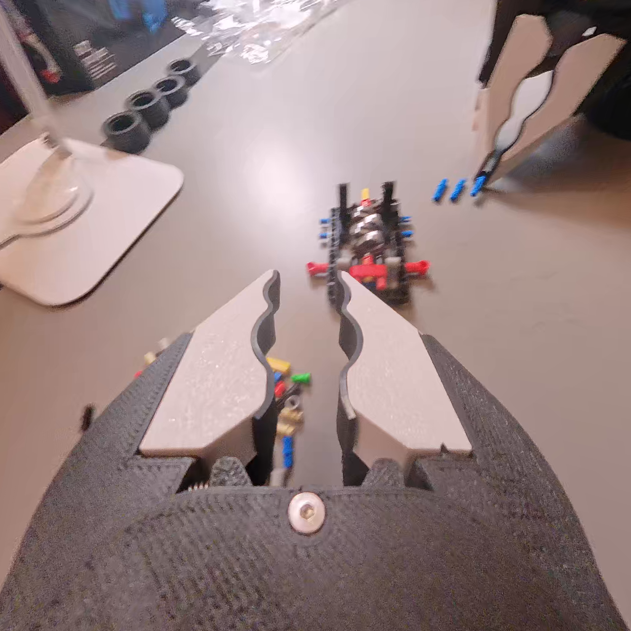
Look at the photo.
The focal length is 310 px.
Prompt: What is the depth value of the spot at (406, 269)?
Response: 22 cm

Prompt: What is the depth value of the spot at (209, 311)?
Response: 23 cm

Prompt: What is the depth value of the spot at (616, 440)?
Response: 17 cm

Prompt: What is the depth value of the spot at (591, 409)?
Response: 18 cm

